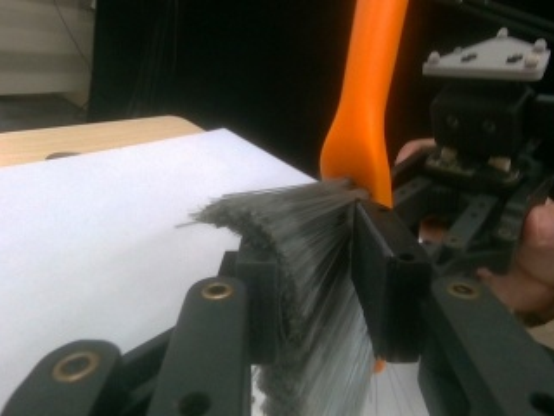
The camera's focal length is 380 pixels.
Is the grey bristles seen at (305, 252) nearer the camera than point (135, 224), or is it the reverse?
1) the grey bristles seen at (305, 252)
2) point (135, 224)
1) the grey bristles seen at (305, 252)
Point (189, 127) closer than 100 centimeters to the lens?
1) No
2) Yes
2) Yes
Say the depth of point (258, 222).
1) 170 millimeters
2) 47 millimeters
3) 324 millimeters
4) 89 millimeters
4) 89 millimeters
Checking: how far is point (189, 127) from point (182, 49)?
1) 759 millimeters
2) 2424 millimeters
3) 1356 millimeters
1) 759 millimeters
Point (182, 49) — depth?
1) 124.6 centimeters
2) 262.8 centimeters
1) 124.6 centimeters
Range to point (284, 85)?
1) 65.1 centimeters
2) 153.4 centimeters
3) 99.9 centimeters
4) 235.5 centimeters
3) 99.9 centimeters
